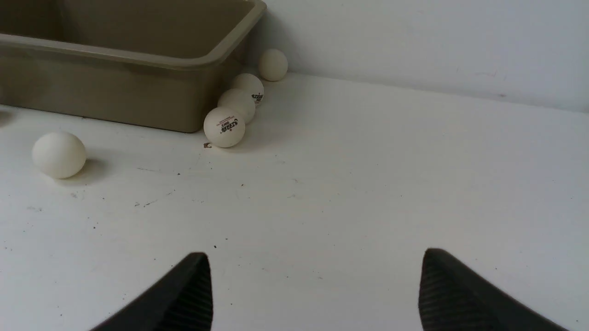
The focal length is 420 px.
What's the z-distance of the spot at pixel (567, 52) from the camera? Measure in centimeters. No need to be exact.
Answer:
roughly 53 centimeters
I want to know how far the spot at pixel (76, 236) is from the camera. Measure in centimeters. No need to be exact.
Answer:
roughly 31 centimeters
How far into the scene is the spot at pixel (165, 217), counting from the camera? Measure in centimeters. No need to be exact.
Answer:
roughly 34 centimeters
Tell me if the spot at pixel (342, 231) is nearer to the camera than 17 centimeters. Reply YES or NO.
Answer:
NO
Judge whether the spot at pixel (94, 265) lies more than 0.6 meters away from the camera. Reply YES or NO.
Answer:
NO
